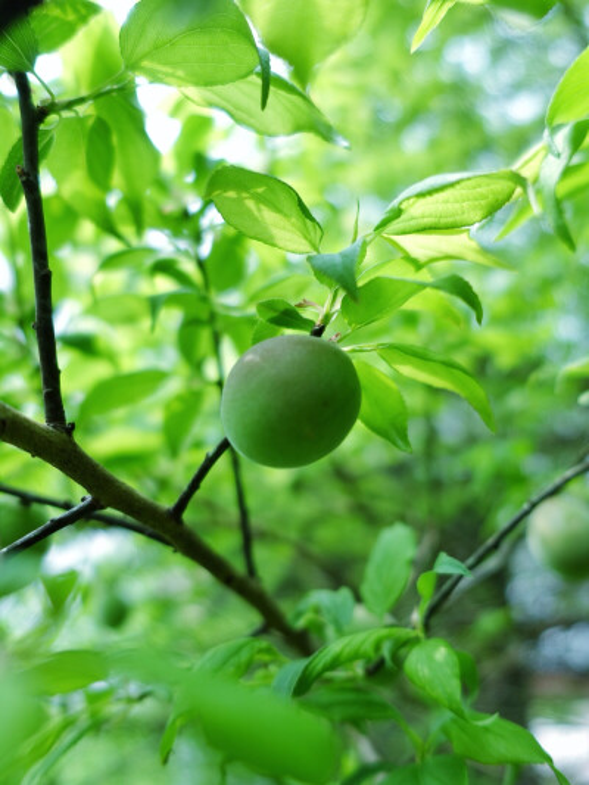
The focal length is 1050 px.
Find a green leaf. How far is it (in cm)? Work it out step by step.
Location: (276, 111)
Edge pixels: (183, 90), (342, 139)
Size in pixels = sqrt((342 - 183)^2 + (139 - 90)^2) = 166 px
True size: about 5.4 cm
Distance = focal length * true size / size in pixels = 1050 * 5.4 / 166 = 34.2 cm
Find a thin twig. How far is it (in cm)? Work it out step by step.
Location: (40, 258)
Edge pixels: (19, 72), (58, 429)
Size in pixels = sqrt((58 - 19)^2 + (429 - 72)^2) = 359 px
True size: about 10.4 cm
Distance = focal length * true size / size in pixels = 1050 * 10.4 / 359 = 30.4 cm
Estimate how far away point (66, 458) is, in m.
0.291
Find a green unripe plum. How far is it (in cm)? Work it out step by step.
Location: (290, 401)
Edge pixels: (227, 438), (352, 364)
Size in pixels = sqrt((352 - 227)^2 + (438 - 364)^2) = 145 px
True size: about 4.2 cm
Distance = focal length * true size / size in pixels = 1050 * 4.2 / 145 = 30.4 cm
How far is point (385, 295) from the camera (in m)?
0.312
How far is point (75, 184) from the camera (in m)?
0.380
